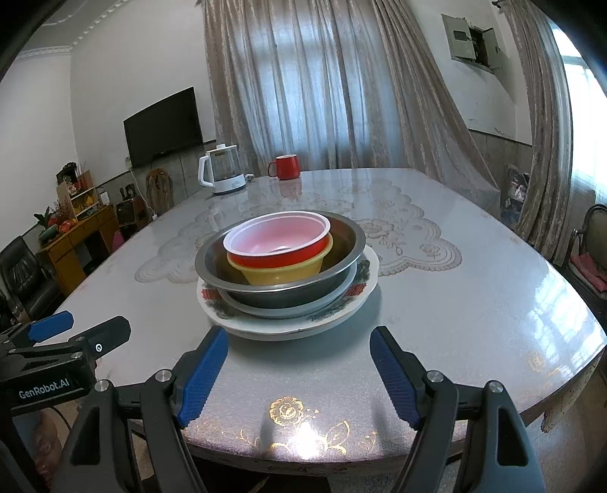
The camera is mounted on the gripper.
How far away from the viewer does the surface at (x=292, y=359) sit?
=> 0.196 meters
Straight-line distance, the surface at (x=430, y=336) to the surface at (x=398, y=436)?
=> 0.104 meters
Find the distance between the surface at (x=164, y=226) and the camera.
=> 0.579 meters
Which sits further from the lens, the surface at (x=466, y=321) or the surface at (x=313, y=223)?
=> the surface at (x=313, y=223)
Looking at this photo, what's the depth of the surface at (x=430, y=336)?
=> 0.191 meters
What's the 3D distance the surface at (x=466, y=321) to the surface at (x=320, y=448)?
=> 0.190 meters
Distance from the surface at (x=164, y=226) to the surface at (x=313, y=223)?
=> 0.508 meters
